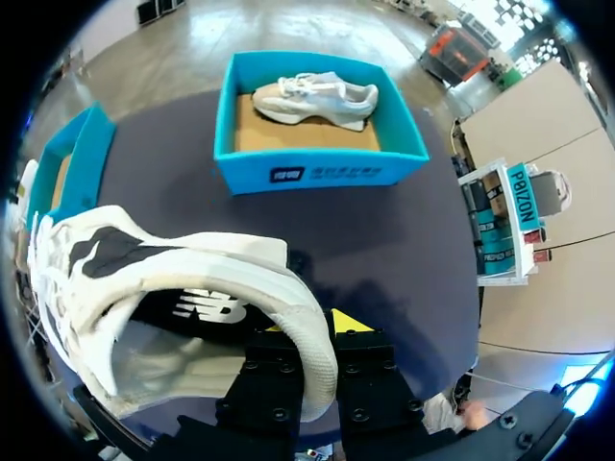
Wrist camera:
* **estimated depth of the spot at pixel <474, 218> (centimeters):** 117.1
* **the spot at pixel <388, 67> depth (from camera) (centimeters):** 185.0
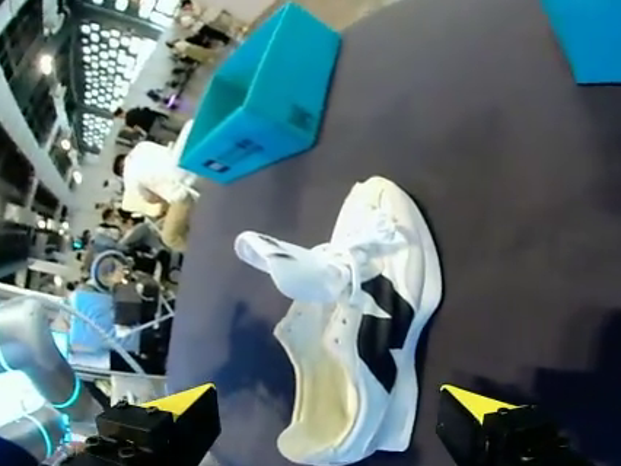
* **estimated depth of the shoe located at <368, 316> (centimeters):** 23.7
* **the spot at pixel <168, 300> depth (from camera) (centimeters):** 266.5
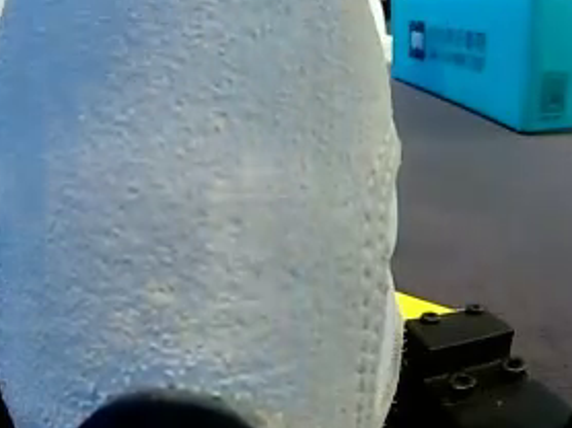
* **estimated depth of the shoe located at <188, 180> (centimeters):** 4.8
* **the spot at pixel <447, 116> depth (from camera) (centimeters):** 44.8
